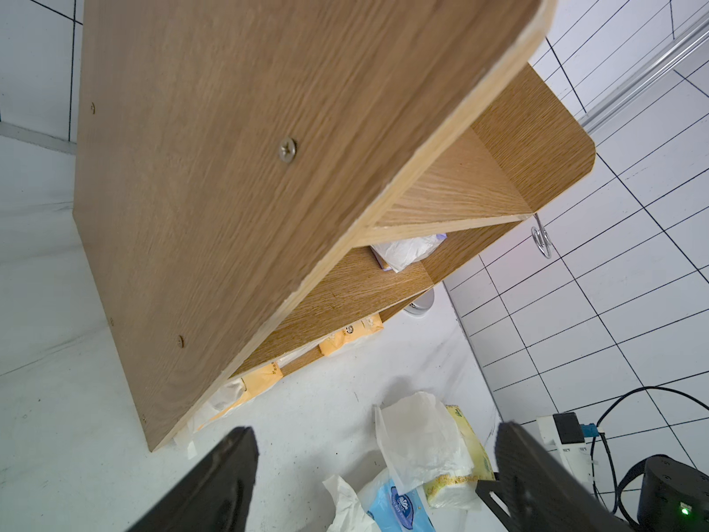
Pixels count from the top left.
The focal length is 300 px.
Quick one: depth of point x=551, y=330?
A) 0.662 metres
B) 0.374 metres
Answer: A
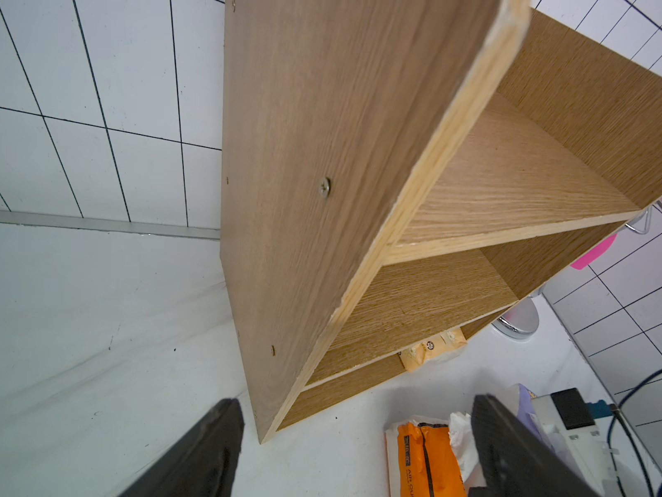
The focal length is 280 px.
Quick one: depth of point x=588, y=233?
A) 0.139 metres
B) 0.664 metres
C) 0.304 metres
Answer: C
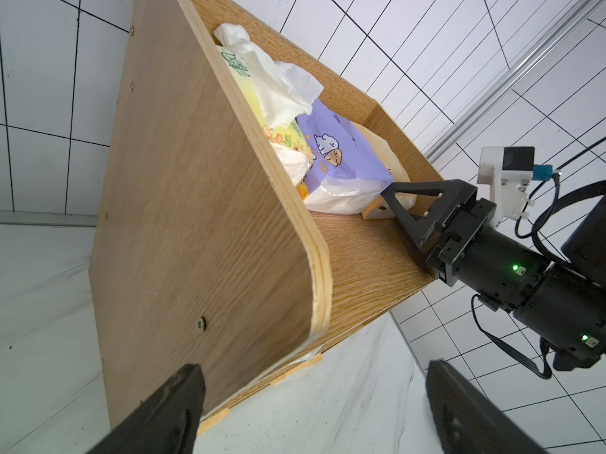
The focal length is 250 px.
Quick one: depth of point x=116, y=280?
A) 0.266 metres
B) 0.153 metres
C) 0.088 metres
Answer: A
